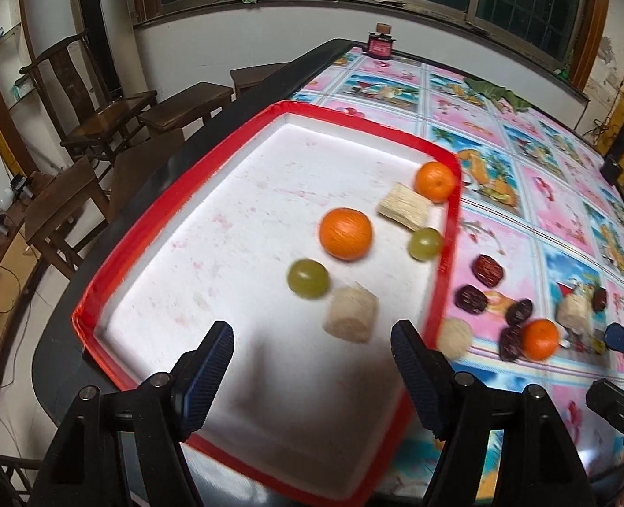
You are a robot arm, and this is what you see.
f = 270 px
From the camera's point of view, which is nearer: the tray at x=184, y=193 or point x=360, y=405?

point x=360, y=405

Is it point x=106, y=141 or point x=437, y=131 that's farther from the camera?

point x=106, y=141

0.36 m — is point x=277, y=180 closer than that to the camera?

yes

Which one's further back, point x=94, y=180 or point x=188, y=247?

point x=94, y=180

Between point x=277, y=180 and the tray at x=184, y=193, how far is it?

around 0.081 m

How far off is point x=116, y=379 from whoever took this picture?

around 0.104 m

Using depth, how far is point x=116, y=379 from point x=94, y=180?

around 0.919 m

Distance between point x=106, y=141 and point x=360, y=405 please

around 1.304 m

